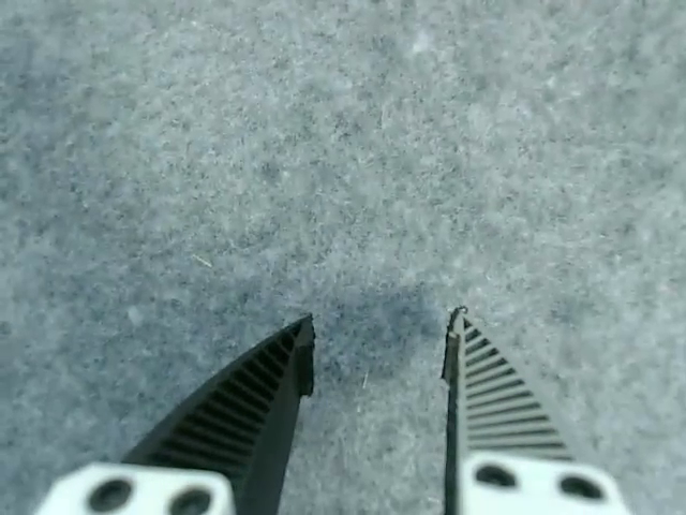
### Estimate the real-world distance between the spot at pixel (x=570, y=324) and the counter near (x=323, y=129). [centimeters] No need to be exact. Tell me briefly.
Going straight from the spot at pixel (x=570, y=324) to the counter near (x=323, y=129) covers 9 centimeters.

### Give me the depth of the spot at pixel (x=616, y=413). [centimeters] No need to be exact. Tell me briefly.
Measured from the camera, the spot at pixel (x=616, y=413) is 13 centimeters away.

### For this image, is the spot at pixel (x=220, y=179) less than 22 centimeters away from the camera? True or false?
true

